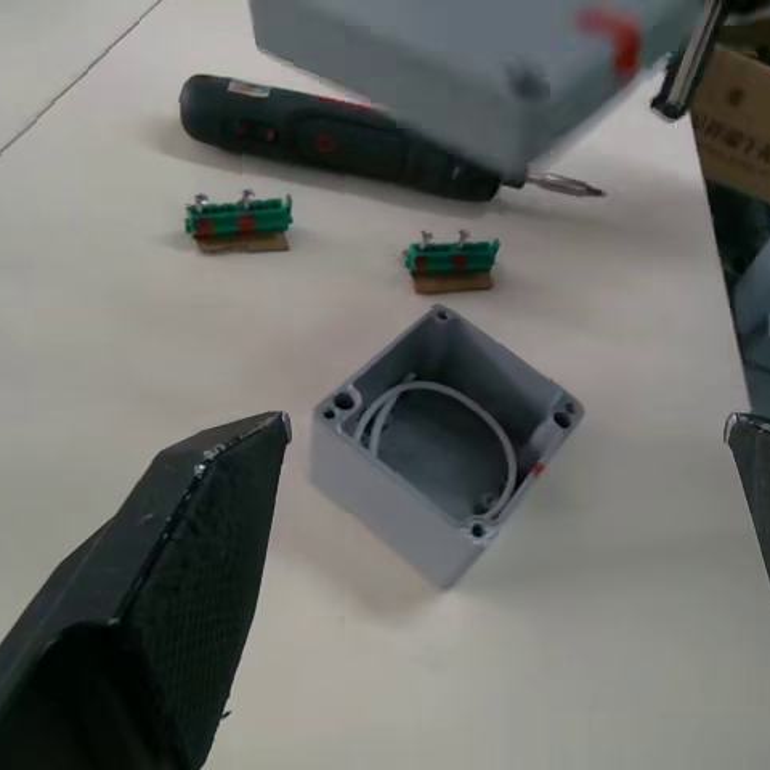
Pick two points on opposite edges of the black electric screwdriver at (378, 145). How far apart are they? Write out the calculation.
Physical size ≈ 24.6 cm
Endpoints: (180, 103), (602, 193)
Apparent size = sqrt((602 - 180)^2 + (193 - 103)^2) = 431 px
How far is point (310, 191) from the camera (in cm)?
33.4
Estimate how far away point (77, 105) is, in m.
0.329
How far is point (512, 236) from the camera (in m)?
0.352
